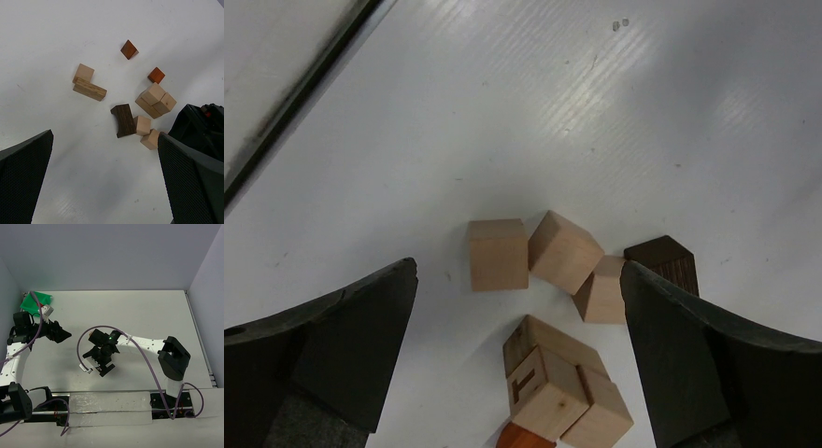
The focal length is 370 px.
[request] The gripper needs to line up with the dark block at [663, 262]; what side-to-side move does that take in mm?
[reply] Right by 79 millimetres.
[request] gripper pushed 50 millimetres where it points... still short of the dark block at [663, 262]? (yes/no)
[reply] No.
